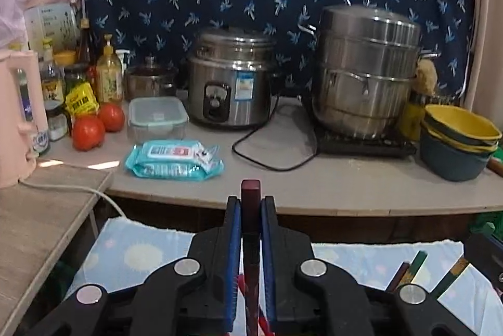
**Question:** What's the distance from my viewpoint to the pink kettle? I need it in millimetres.
**Answer:** Roughly 445 millimeters from the viewpoint.

**Question:** Judging by the image, how wide do you think the rice cooker is? I need it in millimetres.
**Answer:** It's about 223 millimeters across.

**Question:** What's the camera's distance to the steel steamer pot? I need it in millimetres.
**Answer:** About 723 millimeters.

**Question:** How far off is the counter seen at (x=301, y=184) from whoever took this picture? I need it in millimetres.
**Answer:** It's roughly 663 millimeters from the lens.

**Question:** distance from camera to the rice cooker? I need it in millimetres.
**Answer:** Roughly 817 millimeters.

